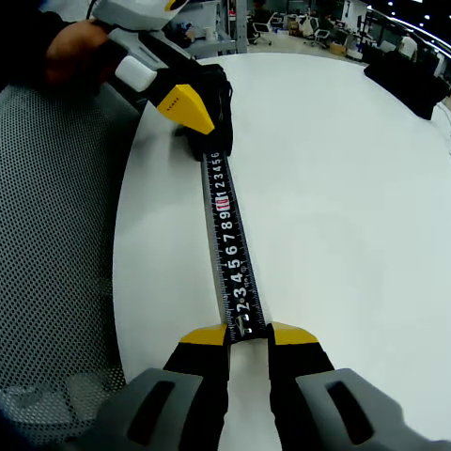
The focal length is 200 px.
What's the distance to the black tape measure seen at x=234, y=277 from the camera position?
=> 13 cm
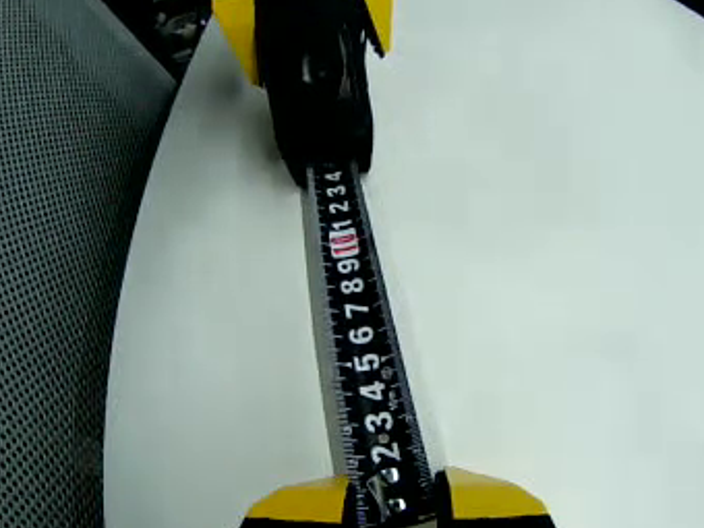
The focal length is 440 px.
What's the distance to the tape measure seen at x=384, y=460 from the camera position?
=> 12 cm
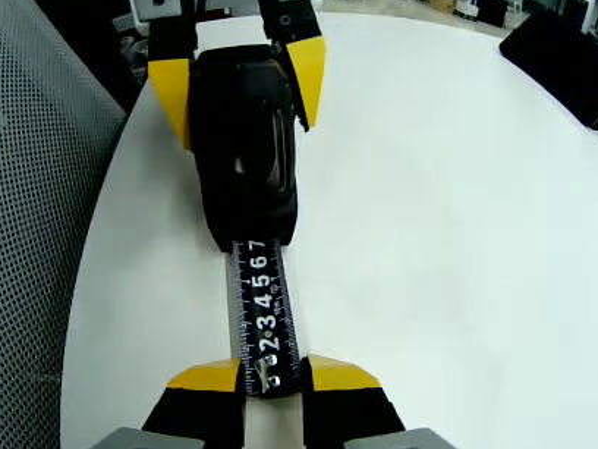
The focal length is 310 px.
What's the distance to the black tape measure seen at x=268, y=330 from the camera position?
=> 12 cm
